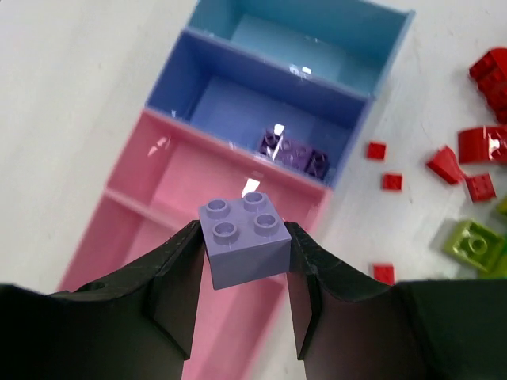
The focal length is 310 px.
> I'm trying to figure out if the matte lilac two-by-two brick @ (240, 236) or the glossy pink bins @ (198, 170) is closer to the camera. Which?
It's the matte lilac two-by-two brick.
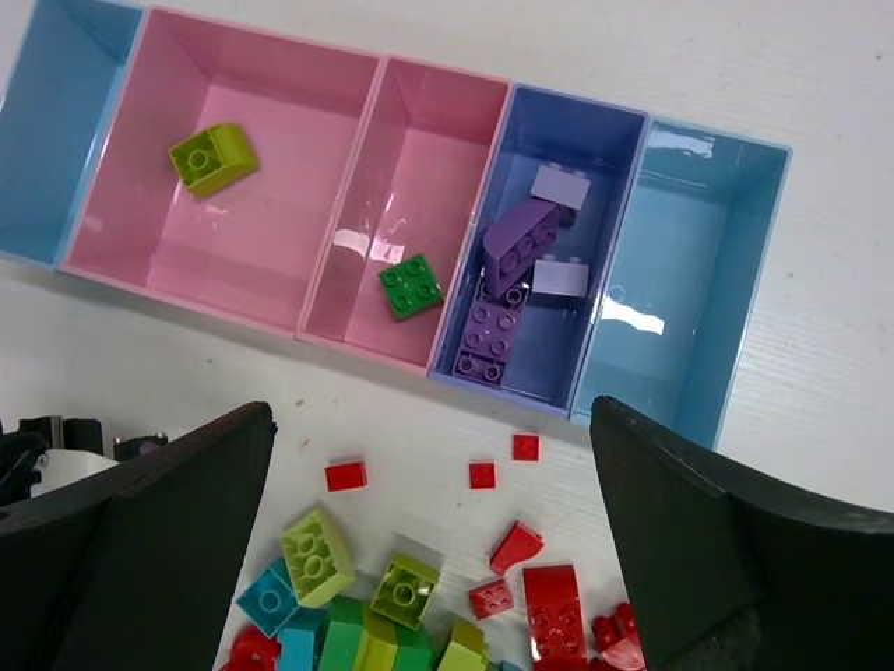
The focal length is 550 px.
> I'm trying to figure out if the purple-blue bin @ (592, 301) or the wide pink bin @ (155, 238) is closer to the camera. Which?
It's the purple-blue bin.
